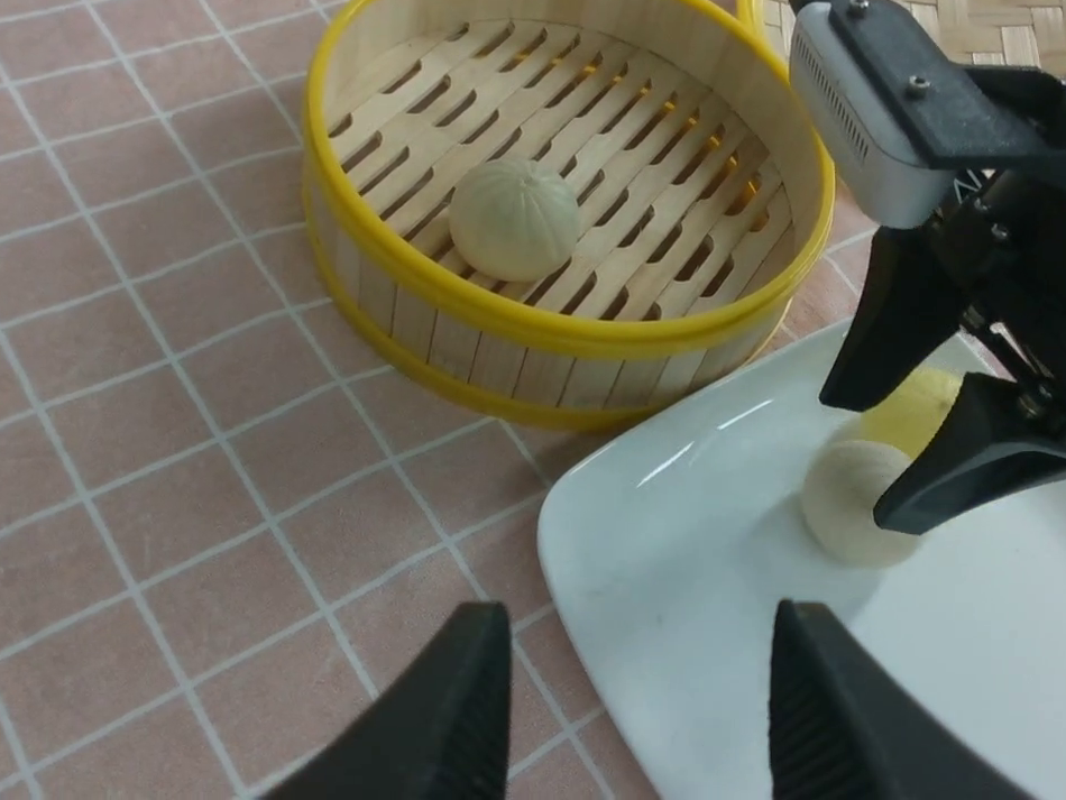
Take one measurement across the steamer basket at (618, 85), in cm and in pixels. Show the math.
Physical size ~ 21.1 cm
Edges: (306, 210), (830, 210)
Apparent size = 830 - 306 = 524 px
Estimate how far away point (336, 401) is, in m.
0.394
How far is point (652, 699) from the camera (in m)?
0.356
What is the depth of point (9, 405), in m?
0.364
